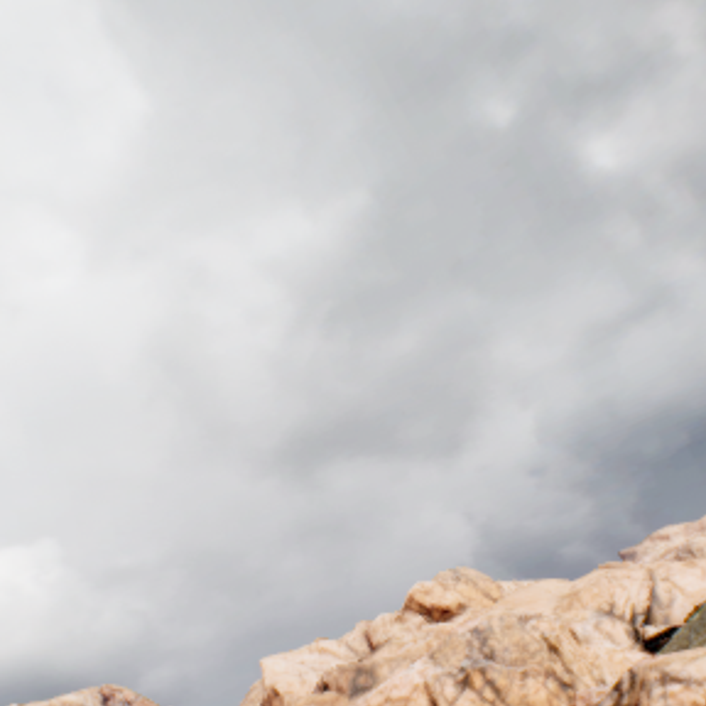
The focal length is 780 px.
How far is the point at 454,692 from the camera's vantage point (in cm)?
6291

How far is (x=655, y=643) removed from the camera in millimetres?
74694

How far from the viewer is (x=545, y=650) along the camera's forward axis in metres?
66.4

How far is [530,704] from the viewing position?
62.2 m
